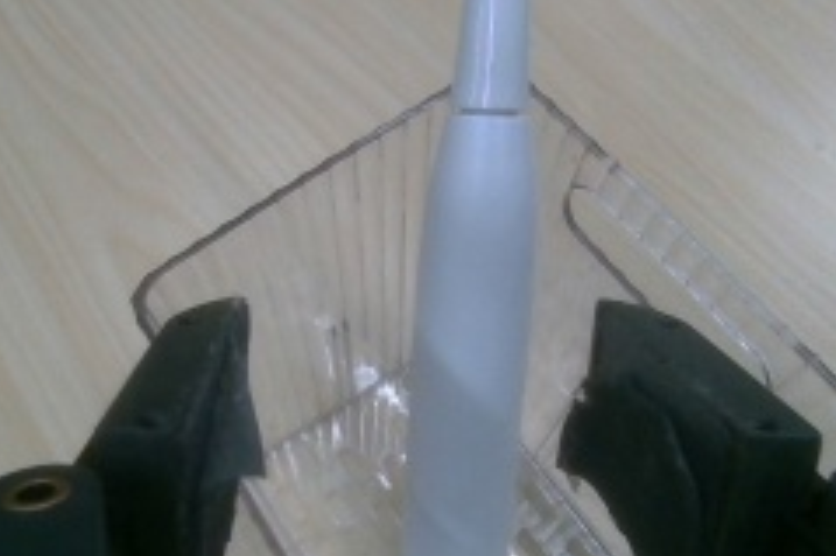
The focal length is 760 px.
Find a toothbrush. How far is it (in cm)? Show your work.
Position in the image: (477, 278)
Endpoints: (419, 301), (531, 309)
Apparent size = sqrt((531 - 419)^2 + (309 - 301)^2) = 112 px
True size ≈ 2.2 cm
Distance from the camera = focal length * true size / apparent size = 760 * 2.2 / 112 = 14.9 cm
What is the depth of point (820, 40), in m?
0.321
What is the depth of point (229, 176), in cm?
28.8
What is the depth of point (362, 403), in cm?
24.1
